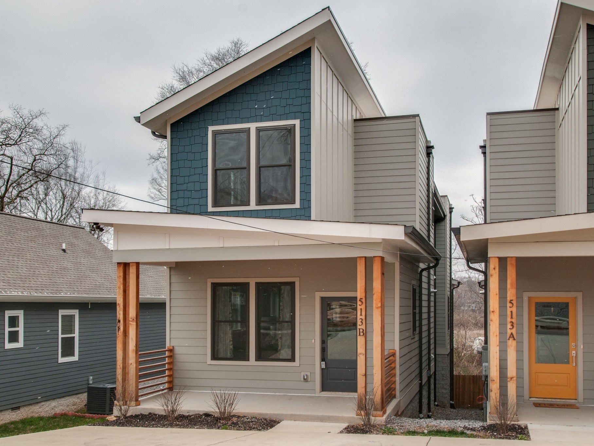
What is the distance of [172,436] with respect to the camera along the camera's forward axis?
8499 mm

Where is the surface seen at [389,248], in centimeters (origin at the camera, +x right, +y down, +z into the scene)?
(157, 43, 1029)

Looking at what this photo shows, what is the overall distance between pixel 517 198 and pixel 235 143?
5.88m

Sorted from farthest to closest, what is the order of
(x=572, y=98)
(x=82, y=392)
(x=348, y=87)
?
(x=82, y=392) > (x=348, y=87) > (x=572, y=98)

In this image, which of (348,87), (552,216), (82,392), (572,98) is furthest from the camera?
(82,392)

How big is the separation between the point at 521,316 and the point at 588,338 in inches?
45.6

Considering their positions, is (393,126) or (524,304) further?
(393,126)

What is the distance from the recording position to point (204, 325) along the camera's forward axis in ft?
39.5

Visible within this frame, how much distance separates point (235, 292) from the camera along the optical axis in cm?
1204

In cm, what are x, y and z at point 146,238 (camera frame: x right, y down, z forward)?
(-260, 27, 1032)

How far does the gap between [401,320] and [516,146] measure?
14.3 ft

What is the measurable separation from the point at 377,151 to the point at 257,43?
11834mm

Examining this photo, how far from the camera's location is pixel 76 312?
1683cm

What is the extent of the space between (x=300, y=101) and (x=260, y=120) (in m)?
0.82

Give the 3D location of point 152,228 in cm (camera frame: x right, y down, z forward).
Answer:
(-246, 9, 1017)

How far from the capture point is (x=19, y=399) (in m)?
14.4

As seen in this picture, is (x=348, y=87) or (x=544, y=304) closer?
(x=544, y=304)

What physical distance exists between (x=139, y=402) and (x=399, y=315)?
5.05m

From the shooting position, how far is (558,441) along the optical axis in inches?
312

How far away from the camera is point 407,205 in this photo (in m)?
13.3

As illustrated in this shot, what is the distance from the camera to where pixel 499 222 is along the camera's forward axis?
9.05 m

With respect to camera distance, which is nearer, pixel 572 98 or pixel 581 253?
pixel 581 253

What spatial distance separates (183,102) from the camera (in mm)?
11366
